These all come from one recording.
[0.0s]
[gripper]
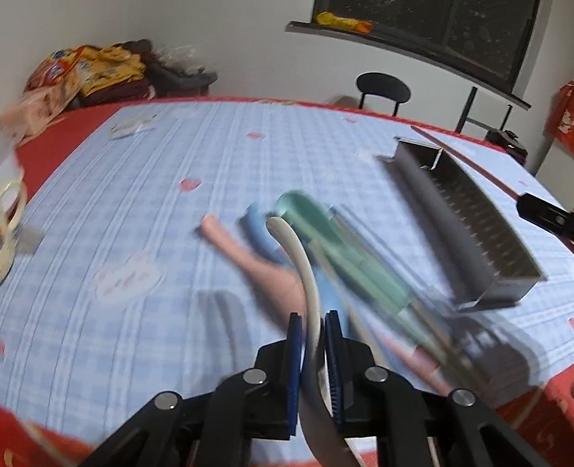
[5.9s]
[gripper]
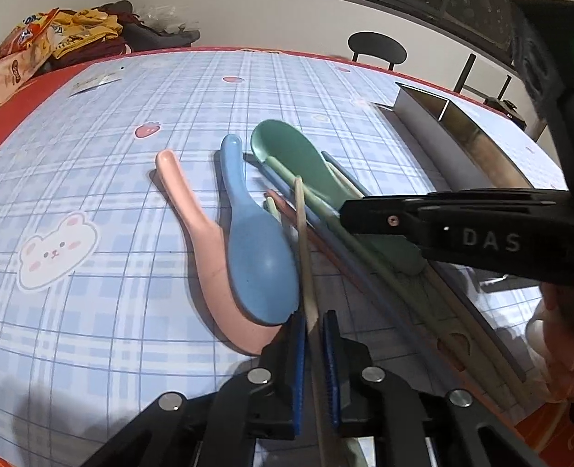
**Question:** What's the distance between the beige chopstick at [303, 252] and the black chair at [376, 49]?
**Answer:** ~115.0 centimetres

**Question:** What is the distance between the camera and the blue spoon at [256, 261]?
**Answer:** ~12.5 centimetres

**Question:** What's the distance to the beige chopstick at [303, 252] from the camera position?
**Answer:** ~14.6 centimetres

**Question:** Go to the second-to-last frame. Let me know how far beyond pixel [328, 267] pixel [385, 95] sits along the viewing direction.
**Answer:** ~85.7 centimetres

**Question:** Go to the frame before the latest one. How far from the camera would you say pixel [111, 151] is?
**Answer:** ~35.8 centimetres

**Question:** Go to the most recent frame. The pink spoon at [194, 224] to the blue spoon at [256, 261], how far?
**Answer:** ~4.9 centimetres

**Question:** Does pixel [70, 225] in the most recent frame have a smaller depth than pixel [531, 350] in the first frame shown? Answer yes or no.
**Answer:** yes

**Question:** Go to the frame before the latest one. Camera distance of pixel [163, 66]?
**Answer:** ~83.2 centimetres

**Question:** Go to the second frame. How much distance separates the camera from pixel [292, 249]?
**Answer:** ~15.4 centimetres

